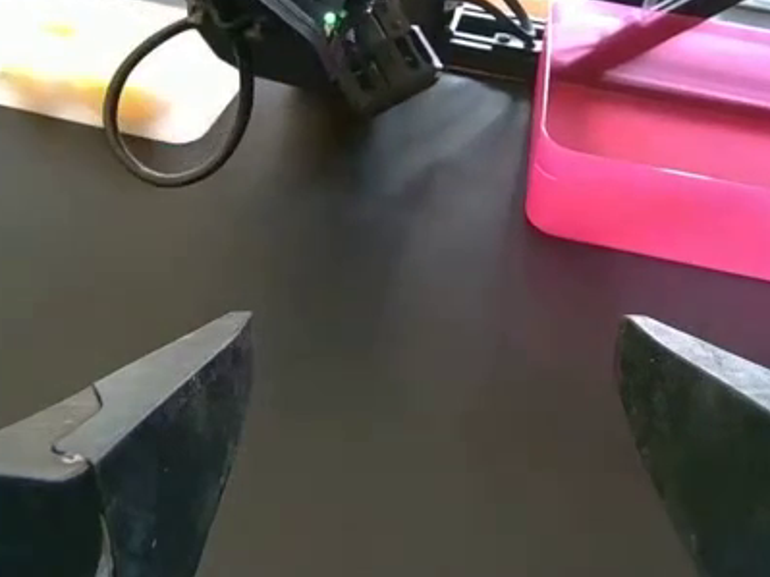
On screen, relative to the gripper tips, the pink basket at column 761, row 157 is higher.
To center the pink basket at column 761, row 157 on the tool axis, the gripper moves 10.2 inches to the right and 1.5 inches down.
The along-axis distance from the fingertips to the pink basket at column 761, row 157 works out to 13.3 inches.
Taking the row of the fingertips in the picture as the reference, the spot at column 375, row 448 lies below it.
